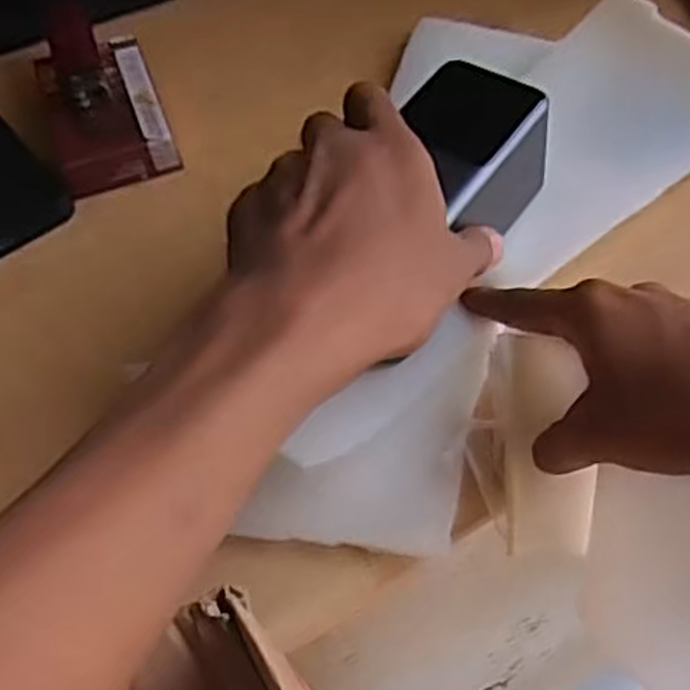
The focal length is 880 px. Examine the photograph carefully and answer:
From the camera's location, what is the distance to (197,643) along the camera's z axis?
0.895ft

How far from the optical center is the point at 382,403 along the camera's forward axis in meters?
0.362

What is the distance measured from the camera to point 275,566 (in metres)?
0.337

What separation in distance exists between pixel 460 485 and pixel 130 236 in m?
0.215

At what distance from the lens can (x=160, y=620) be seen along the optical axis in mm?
221

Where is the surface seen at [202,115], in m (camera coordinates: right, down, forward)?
(-0.071, -0.117, 0.504)

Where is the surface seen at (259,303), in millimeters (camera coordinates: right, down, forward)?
(-24, -11, 271)

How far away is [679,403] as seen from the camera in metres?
0.279

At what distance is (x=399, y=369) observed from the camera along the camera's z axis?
369 millimetres

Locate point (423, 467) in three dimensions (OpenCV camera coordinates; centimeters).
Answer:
(3.2, 5.0, 35.1)

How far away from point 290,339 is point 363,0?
13.33 inches

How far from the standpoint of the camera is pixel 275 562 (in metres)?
0.338

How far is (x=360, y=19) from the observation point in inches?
20.99

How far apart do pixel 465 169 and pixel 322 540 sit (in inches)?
6.31

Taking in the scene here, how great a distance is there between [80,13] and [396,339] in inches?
12.96

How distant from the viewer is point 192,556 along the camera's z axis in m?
0.229

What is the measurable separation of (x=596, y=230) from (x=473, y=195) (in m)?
0.084
